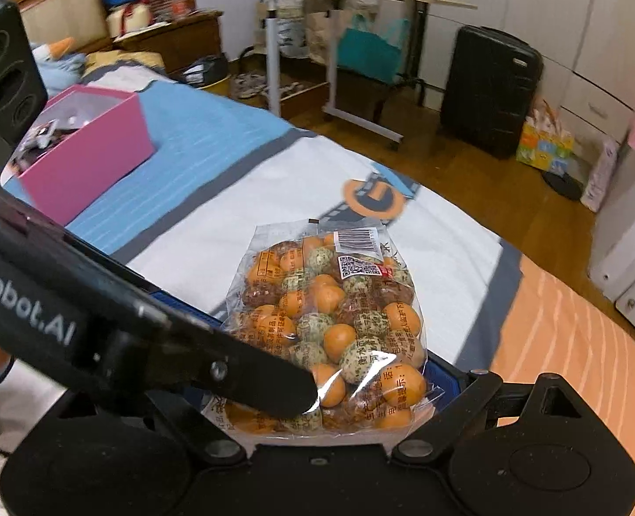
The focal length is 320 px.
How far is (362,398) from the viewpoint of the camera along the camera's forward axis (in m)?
0.10

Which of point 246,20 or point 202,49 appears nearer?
point 202,49

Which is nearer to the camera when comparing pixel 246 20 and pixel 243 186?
pixel 243 186

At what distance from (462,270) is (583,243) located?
112.0cm

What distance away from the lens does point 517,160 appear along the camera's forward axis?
1.24 meters

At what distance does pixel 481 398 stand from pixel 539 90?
1.59m

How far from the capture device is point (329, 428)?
97mm

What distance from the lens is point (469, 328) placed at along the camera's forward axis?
0.24 m

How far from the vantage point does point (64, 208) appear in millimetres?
340

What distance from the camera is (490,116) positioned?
1.13 meters

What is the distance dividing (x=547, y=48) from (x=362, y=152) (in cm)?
99.6

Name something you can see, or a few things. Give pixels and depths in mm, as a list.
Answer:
- black suitcase (490,90): 1050 mm
- rolling table (332,57): 1127 mm
- pink box (91,161): 349 mm

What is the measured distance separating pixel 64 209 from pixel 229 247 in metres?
0.26

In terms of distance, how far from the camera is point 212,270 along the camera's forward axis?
0.963 ft

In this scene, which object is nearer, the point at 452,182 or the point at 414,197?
the point at 414,197

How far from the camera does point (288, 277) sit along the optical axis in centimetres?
15.7

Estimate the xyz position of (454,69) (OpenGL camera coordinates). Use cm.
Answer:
(55.9, 78.3, -109.2)

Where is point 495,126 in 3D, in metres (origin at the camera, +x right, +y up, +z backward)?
(0.746, 0.564, -1.144)
